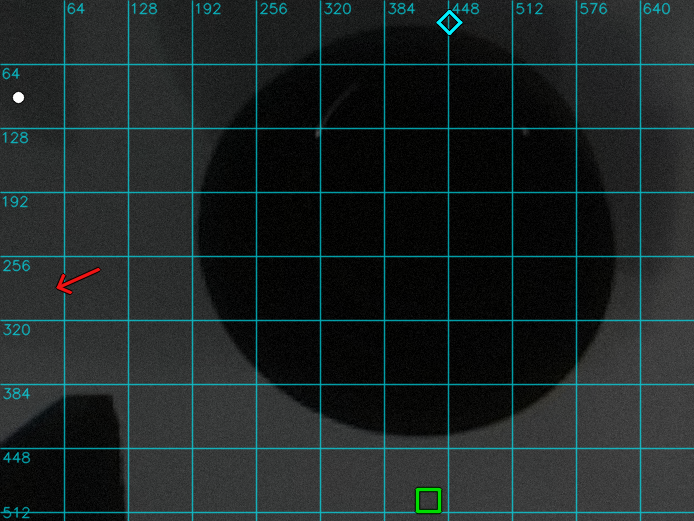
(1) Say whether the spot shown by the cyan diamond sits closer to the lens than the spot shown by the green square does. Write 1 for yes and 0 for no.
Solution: 1
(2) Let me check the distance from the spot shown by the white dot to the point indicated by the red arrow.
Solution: 0.027 metres
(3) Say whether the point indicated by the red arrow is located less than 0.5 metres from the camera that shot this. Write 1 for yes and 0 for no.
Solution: 1
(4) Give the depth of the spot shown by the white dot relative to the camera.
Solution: 0.174 metres
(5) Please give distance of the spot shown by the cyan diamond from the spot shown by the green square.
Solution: 0.070 metres
